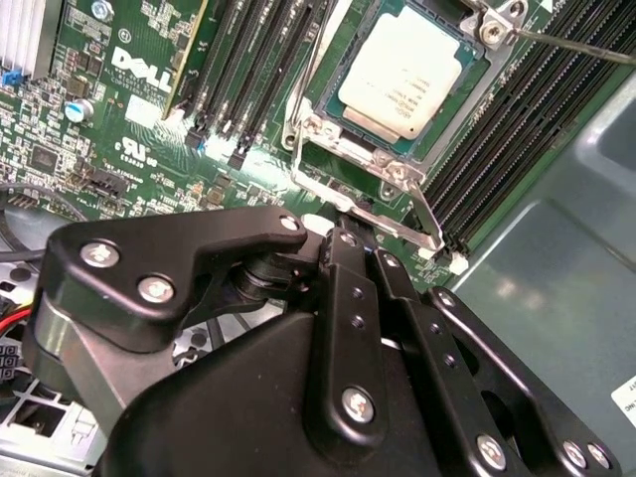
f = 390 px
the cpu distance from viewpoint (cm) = 17
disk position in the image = Not in frame
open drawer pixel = Not found
